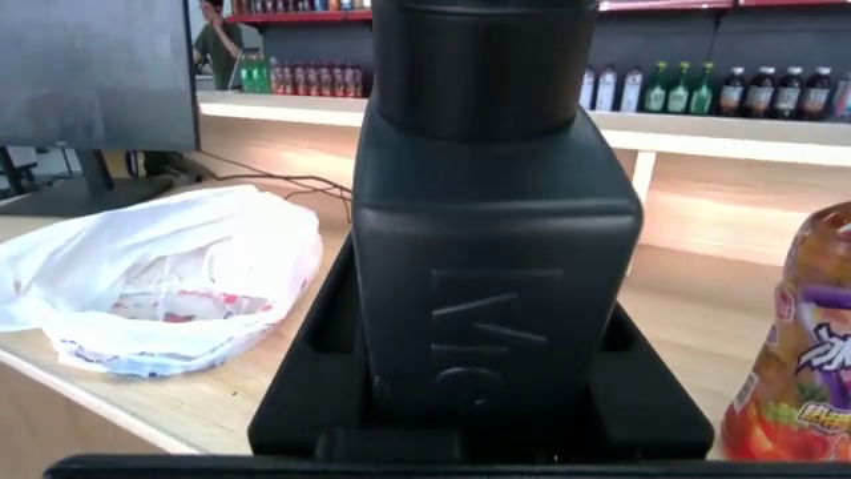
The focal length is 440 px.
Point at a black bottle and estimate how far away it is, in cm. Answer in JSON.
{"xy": [497, 220], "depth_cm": 5.5}
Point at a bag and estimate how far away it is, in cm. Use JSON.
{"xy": [154, 284], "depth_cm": 54.2}
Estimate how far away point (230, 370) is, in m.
0.410
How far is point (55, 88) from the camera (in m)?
0.754
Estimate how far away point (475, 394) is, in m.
0.073
